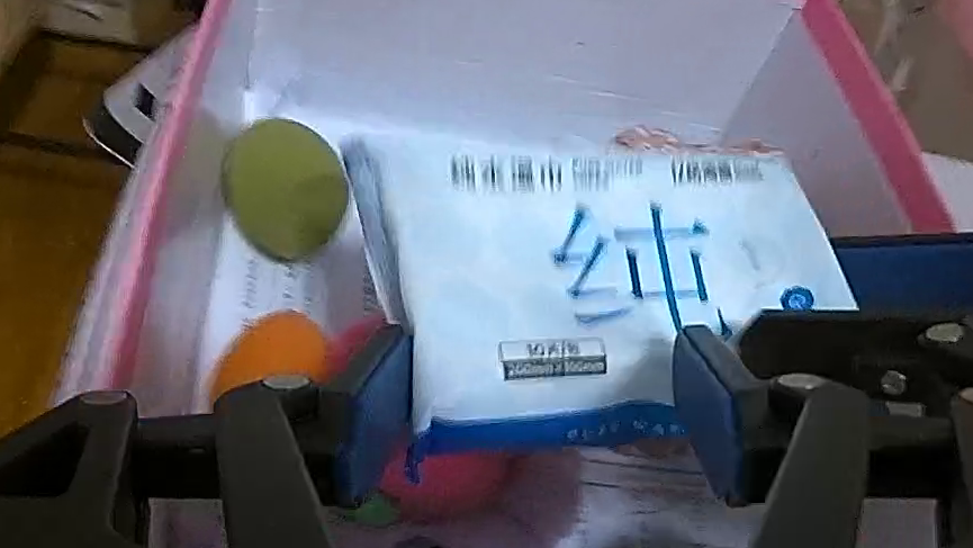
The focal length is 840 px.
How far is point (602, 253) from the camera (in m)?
0.185
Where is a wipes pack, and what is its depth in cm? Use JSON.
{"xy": [541, 278], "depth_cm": 17.6}
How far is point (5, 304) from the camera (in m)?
0.885
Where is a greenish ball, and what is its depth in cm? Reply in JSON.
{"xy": [286, 187], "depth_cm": 26.2}
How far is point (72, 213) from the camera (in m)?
1.005
